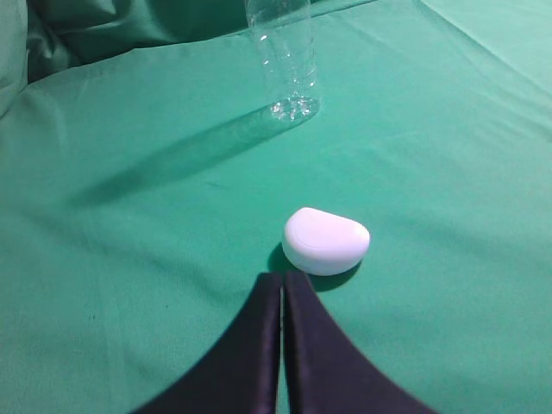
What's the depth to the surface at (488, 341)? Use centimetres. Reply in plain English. The surface at (488, 341) has a depth from the camera of 23.8 centimetres.
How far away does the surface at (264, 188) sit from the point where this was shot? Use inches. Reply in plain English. In this image, the depth of the surface at (264, 188) is roughly 14.2 inches.
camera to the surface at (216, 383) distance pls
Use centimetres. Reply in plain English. Looking through the camera, the surface at (216, 383) is about 6.8 centimetres away.
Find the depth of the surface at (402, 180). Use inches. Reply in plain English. Along the camera's viewing axis, the surface at (402, 180) is 13.1 inches out.
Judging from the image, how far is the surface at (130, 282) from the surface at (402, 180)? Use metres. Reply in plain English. The direct distance between the surface at (130, 282) and the surface at (402, 180) works out to 0.220 metres.
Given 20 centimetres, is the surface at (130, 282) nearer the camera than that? No.
